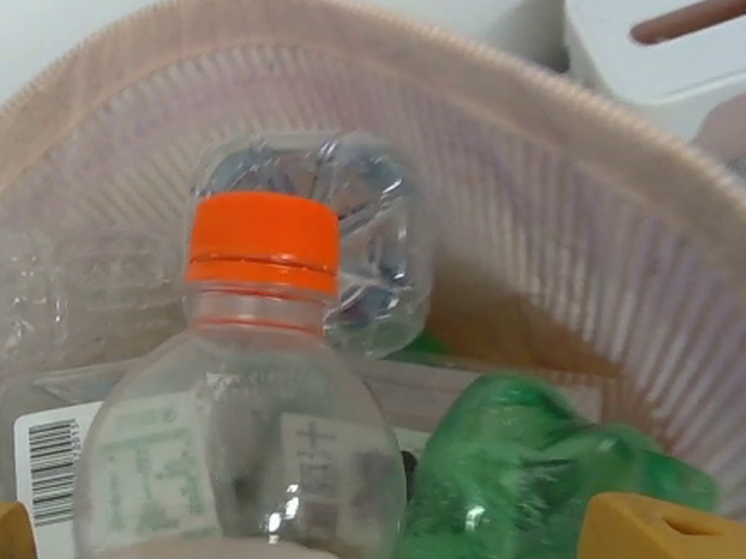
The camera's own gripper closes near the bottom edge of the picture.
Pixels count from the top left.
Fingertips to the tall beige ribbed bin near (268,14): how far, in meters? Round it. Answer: Distance is 0.18 m.
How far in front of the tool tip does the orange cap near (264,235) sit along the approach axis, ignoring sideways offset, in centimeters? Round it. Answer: It's 4 cm.
